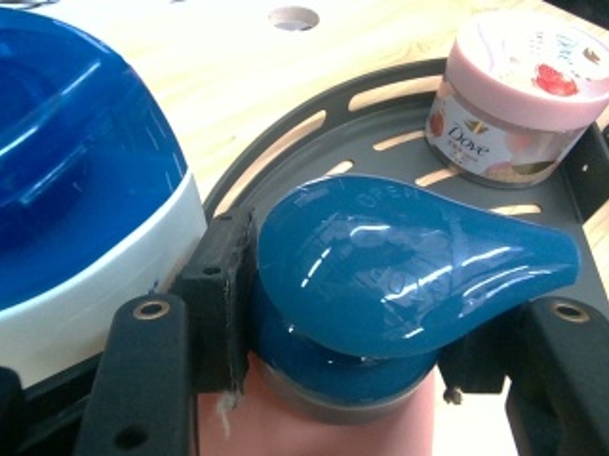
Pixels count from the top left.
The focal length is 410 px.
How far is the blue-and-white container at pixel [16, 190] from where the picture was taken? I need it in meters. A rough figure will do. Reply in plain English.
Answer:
In this image, the depth of the blue-and-white container at pixel [16, 190] is roughly 0.05 meters.
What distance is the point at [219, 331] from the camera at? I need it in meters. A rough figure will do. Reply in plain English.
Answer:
The photo places the point at [219, 331] at a depth of 0.07 meters.
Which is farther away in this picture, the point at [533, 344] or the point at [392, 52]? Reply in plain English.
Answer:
Comparing the point at [533, 344] with the point at [392, 52], the object at greater depth is the point at [392, 52].
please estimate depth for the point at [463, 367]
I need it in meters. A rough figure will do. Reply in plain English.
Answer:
The point at [463, 367] sits 0.08 meters from the camera.
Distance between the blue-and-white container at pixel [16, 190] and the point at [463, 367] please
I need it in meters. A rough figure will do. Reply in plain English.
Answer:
The vector from the blue-and-white container at pixel [16, 190] to the point at [463, 367] has a length of 0.08 meters.
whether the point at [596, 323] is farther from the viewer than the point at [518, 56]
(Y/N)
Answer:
N
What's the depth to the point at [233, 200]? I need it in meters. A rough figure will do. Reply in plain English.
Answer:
The distance between the camera and the point at [233, 200] comes out to 0.24 meters.
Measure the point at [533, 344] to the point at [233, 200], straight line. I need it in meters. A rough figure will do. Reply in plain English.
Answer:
distance from the point at [533, 344] to the point at [233, 200] is roughly 0.19 meters
